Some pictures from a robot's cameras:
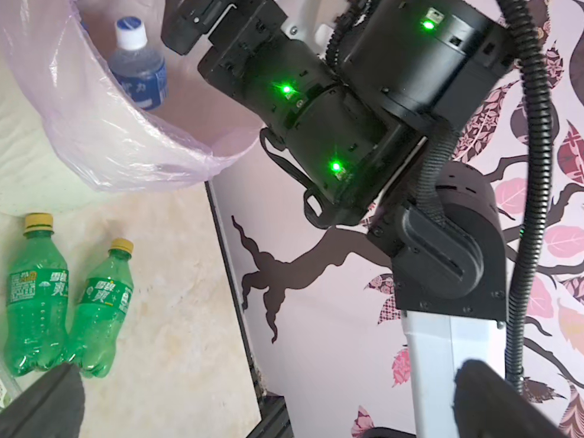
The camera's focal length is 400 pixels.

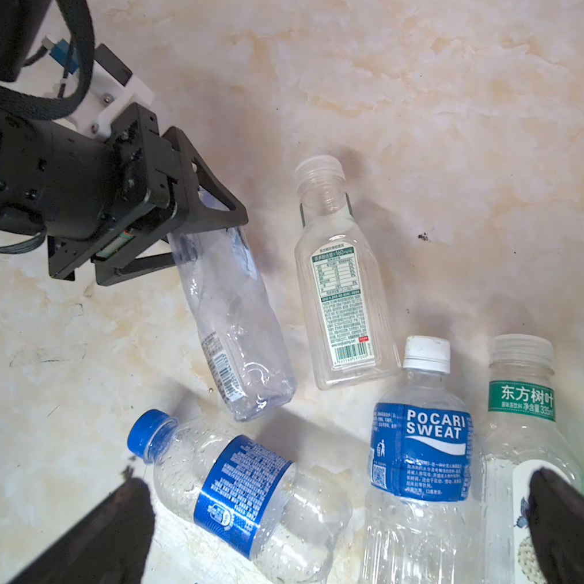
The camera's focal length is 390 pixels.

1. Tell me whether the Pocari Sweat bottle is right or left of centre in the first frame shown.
left
